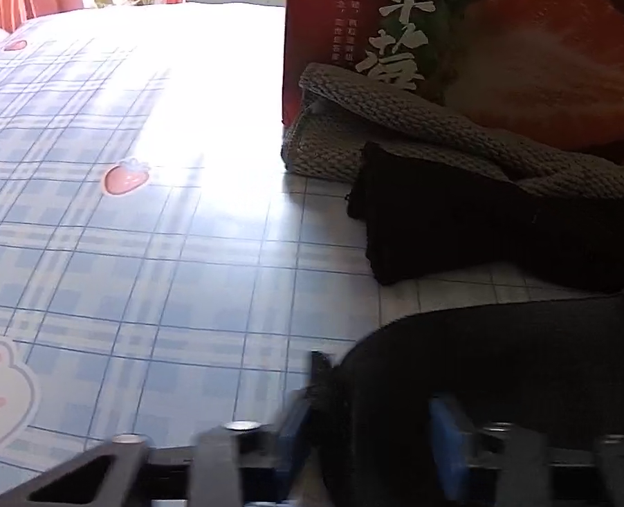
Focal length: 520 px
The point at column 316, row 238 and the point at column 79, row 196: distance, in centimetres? 12.6
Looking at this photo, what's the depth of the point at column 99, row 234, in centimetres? 23.0
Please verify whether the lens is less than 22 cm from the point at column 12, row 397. Yes
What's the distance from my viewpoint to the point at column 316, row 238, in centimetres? 23.3
